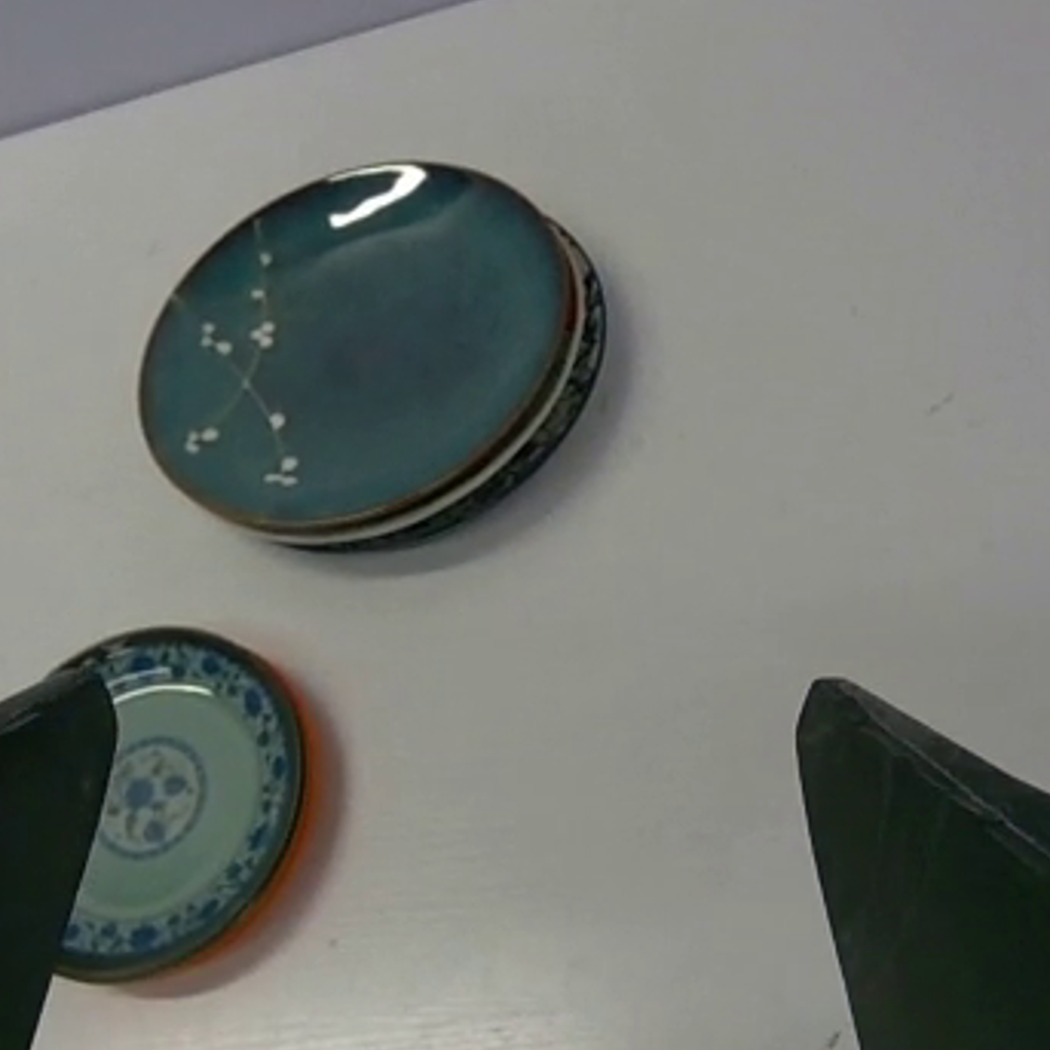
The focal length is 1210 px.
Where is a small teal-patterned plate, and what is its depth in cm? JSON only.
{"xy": [206, 776], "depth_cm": 51.3}
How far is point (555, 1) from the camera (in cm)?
71.9
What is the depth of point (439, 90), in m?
0.707
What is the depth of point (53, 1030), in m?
0.489
